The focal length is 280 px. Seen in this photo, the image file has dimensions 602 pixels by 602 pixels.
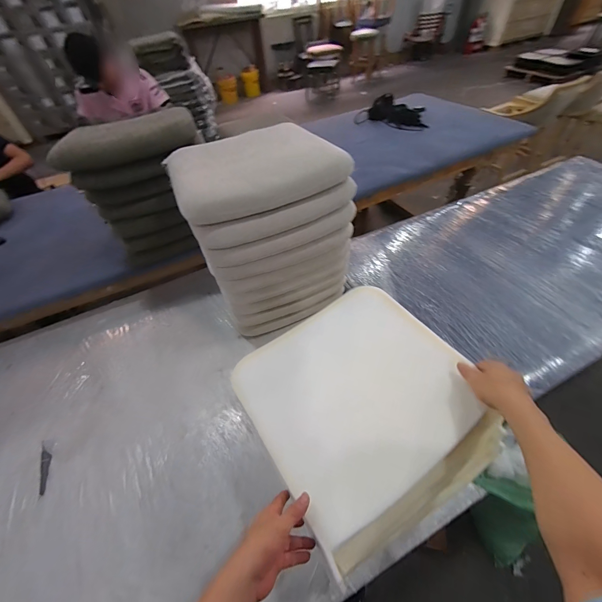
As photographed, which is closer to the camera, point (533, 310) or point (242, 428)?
point (242, 428)

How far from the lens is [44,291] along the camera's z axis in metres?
1.166

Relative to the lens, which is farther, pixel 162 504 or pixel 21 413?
pixel 21 413

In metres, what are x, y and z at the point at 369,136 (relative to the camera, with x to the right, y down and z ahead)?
(0.427, -1.032, 1.776)

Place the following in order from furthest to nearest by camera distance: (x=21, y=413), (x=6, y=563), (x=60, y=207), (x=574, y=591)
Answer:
(x=60, y=207)
(x=21, y=413)
(x=6, y=563)
(x=574, y=591)

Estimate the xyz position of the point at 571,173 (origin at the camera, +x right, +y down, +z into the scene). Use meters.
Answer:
(1.594, -0.753, 1.671)

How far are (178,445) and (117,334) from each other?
0.545m

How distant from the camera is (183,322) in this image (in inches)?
44.55

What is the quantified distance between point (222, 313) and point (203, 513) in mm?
643

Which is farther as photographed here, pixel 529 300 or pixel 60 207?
pixel 60 207

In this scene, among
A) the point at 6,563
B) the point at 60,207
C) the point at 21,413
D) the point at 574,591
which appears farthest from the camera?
the point at 60,207

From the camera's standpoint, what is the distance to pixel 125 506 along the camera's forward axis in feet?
2.442

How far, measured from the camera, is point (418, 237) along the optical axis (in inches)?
53.10

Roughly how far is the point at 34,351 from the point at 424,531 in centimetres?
143.9

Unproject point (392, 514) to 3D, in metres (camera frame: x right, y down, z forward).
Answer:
(0.161, 0.378, 0.501)

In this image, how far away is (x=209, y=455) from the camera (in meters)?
0.804

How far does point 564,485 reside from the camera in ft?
1.094

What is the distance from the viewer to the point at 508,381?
48.7cm

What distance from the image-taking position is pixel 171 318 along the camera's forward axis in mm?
1152

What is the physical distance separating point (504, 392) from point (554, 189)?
6.214ft

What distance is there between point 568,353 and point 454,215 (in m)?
0.815

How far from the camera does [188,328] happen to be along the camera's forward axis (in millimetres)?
1109

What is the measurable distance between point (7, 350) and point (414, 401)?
1505mm
